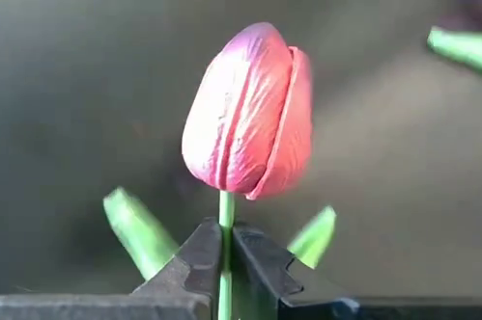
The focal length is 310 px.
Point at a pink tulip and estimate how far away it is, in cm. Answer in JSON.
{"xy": [248, 126], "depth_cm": 8.4}
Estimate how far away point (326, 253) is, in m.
0.168
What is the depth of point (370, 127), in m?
0.171
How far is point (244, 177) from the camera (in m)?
0.088
